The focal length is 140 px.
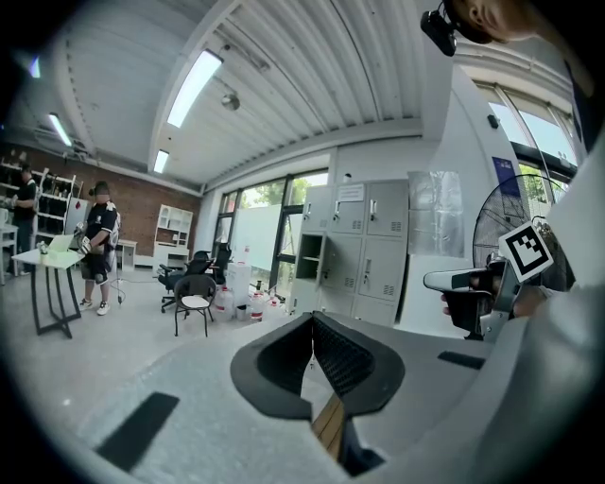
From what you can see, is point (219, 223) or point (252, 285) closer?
point (252, 285)

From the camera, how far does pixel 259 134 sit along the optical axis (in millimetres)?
1866

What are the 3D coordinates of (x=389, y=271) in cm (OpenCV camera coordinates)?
(57.7, 20.4, 90.4)

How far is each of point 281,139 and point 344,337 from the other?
2575 millimetres

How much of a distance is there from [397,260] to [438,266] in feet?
0.935

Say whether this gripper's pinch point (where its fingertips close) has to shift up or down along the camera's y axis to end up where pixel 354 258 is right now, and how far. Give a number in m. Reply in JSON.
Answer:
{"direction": "down", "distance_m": 0.069}

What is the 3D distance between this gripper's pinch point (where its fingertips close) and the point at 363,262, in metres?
0.994

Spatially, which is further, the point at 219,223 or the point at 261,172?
the point at 219,223

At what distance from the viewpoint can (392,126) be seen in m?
1.264

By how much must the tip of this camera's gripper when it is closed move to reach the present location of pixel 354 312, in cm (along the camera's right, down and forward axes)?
(34.9, 47.7, 88.2)

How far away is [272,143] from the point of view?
2067mm

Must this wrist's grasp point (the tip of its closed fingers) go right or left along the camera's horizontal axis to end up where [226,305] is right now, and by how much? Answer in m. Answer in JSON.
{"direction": "left", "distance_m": 1.204}

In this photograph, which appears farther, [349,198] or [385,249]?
[349,198]

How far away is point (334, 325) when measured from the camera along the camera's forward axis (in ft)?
0.285

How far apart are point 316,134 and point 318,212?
142.3cm

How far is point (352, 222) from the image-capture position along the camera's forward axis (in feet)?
3.590

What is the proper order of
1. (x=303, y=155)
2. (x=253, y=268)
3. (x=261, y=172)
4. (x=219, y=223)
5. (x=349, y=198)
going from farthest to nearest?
(x=219, y=223)
(x=253, y=268)
(x=261, y=172)
(x=303, y=155)
(x=349, y=198)

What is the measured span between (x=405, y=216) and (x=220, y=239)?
412.9cm

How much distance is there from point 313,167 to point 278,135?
75.4 centimetres

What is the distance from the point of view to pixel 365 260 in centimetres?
100.5

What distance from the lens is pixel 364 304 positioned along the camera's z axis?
96.1 centimetres

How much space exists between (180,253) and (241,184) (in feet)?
8.994

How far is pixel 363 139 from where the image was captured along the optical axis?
1521 millimetres

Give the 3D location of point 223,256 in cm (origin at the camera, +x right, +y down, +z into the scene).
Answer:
(-162.4, 27.9, 256.5)

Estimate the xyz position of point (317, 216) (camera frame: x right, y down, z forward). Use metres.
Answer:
(0.094, -0.238, 1.269)

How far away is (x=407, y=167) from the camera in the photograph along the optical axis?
4.193ft

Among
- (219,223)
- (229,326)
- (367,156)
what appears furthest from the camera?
(219,223)
